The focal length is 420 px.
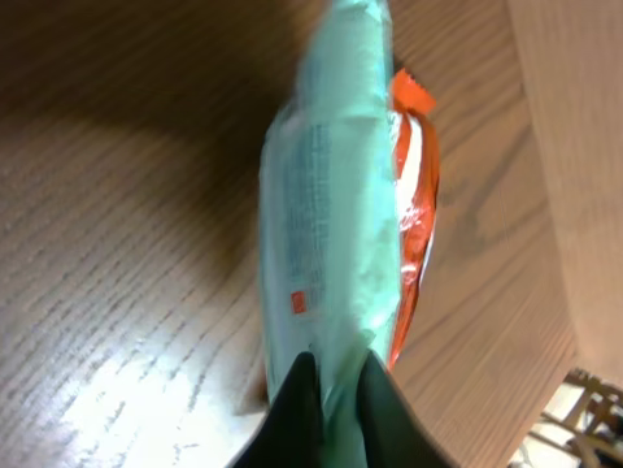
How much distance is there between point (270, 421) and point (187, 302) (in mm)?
110

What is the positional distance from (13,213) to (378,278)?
113 mm

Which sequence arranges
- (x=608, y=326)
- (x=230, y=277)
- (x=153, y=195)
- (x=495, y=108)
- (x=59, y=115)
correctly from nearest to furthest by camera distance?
(x=59, y=115)
(x=153, y=195)
(x=230, y=277)
(x=495, y=108)
(x=608, y=326)

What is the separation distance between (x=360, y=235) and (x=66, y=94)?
0.103m

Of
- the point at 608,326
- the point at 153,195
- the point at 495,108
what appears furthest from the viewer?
the point at 608,326

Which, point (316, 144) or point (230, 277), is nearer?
point (316, 144)

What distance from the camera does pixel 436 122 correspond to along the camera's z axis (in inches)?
8.55

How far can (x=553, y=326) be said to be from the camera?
357 millimetres

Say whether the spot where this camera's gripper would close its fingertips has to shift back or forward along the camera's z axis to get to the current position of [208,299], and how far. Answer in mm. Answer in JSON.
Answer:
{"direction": "forward", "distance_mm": 75}

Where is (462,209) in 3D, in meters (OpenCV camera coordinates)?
(0.090, -0.014, 0.247)

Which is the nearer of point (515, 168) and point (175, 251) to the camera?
point (175, 251)

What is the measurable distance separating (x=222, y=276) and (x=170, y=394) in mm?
52

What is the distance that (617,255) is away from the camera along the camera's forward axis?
287 millimetres

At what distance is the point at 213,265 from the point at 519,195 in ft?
0.700

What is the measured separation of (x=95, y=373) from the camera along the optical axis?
0.502 ft

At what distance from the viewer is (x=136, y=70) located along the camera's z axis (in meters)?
0.137

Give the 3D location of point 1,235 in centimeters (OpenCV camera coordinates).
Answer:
(-9.3, 0.1, 12.9)

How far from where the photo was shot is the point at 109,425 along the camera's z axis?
160 millimetres

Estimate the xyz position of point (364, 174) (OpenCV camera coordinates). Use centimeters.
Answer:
(1.1, -1.3, 9.0)

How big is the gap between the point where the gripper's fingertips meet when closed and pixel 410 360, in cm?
17.3

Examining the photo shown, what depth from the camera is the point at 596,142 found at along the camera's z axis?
24.1 cm

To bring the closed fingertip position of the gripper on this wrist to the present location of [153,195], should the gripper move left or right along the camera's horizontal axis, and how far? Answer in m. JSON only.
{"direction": "left", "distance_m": 0.059}

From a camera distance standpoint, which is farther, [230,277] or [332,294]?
[230,277]

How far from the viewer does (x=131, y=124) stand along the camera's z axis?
0.140 m

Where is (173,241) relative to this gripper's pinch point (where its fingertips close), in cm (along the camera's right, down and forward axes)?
(-5.4, -3.2, 6.2)

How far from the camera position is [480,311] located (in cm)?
28.4

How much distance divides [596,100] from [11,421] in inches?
11.91
